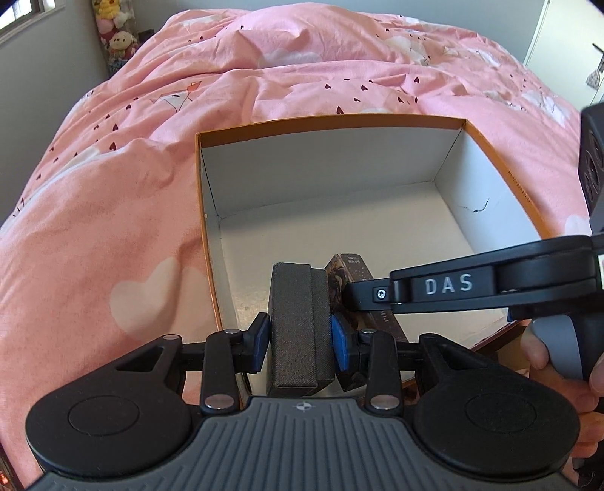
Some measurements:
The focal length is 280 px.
**In the actual world, the spot at pixel (510, 189) is how far from the dark grey case at (298, 321) in centimeters?**
25.5 cm

**what is distance of the spot at pixel (85, 108) to the camera
Use centimeters.**
37.0 cm

**What distance is the dark grey case at (298, 321) from the camera at in centimeters?**
14.1 cm

**Estimate the distance from the camera to the orange-rimmed box at (488, 149). Use centimeters.**
24.4 cm

**Find the distance between the spot at pixel (401, 221) and the camera. Use centimeters.**
31.5 cm

